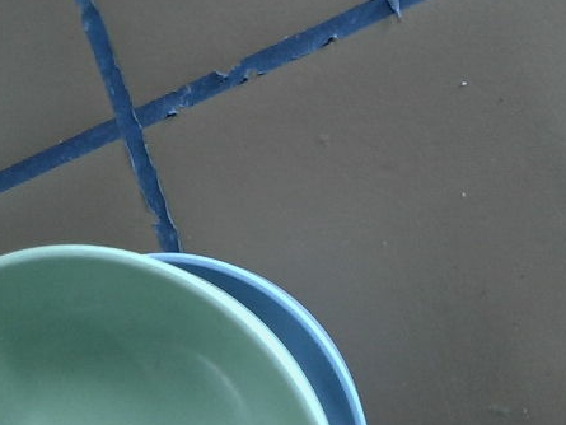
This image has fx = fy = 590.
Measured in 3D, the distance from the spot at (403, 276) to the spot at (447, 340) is three centimetres.
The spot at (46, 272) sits eighteen centimetres from the camera.
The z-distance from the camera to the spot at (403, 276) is twenty-four centimetres.
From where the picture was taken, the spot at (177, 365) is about nineteen centimetres away.
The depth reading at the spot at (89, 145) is twenty-seven centimetres.
